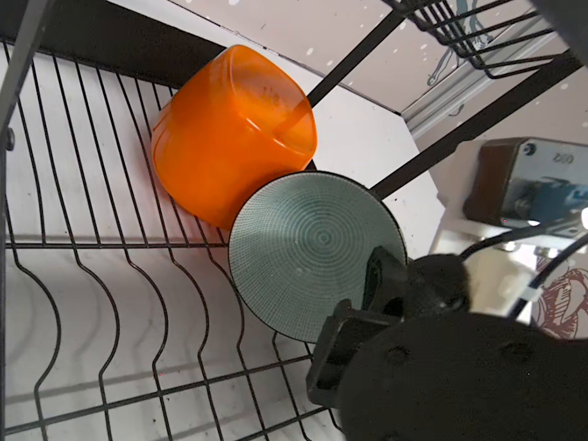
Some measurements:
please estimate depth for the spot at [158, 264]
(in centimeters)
About 29.2cm
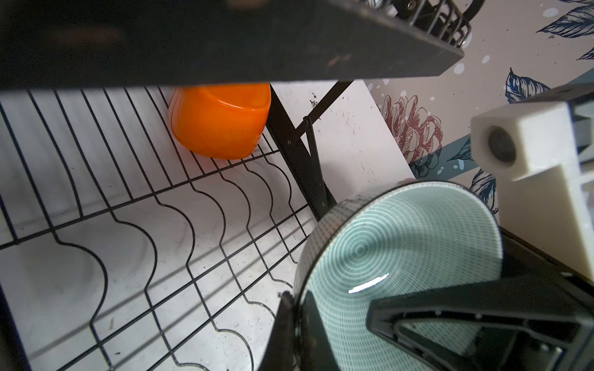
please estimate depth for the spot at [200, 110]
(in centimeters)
About 20.2cm
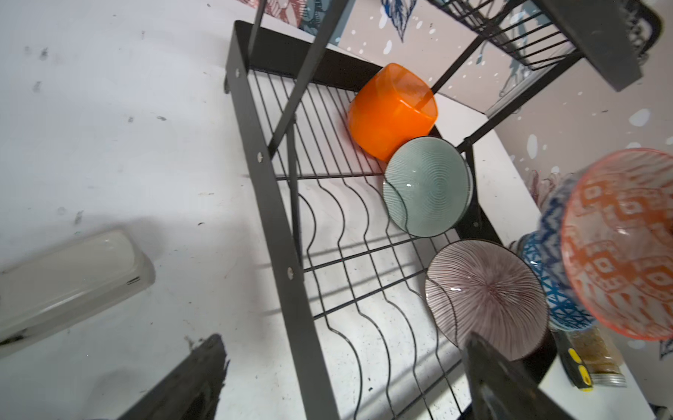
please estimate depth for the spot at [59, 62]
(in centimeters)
About 22.4cm
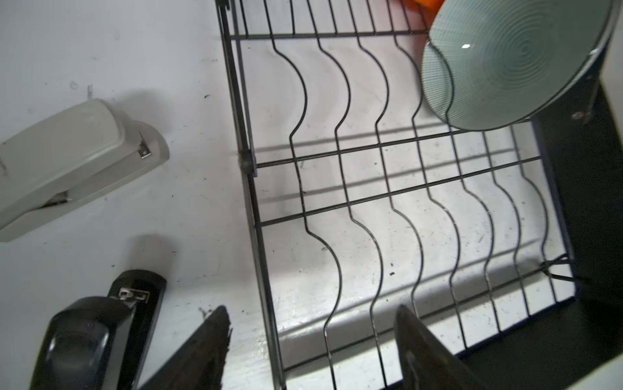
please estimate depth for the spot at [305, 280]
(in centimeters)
About 17.1cm
